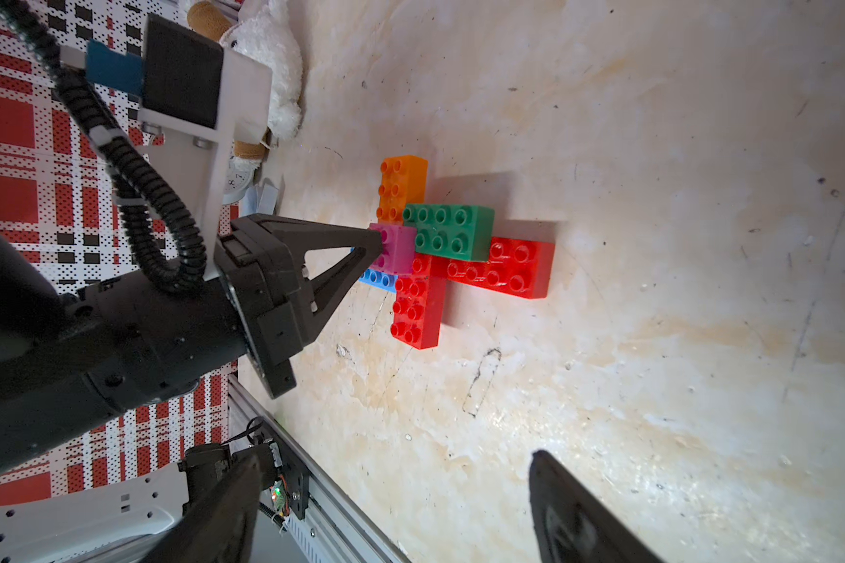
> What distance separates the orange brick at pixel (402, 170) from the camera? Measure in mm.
240
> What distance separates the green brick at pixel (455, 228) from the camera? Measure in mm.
207
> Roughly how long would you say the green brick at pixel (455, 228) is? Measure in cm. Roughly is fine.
5
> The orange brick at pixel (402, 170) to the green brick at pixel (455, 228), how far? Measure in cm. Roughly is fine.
6
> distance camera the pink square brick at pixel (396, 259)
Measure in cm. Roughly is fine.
23
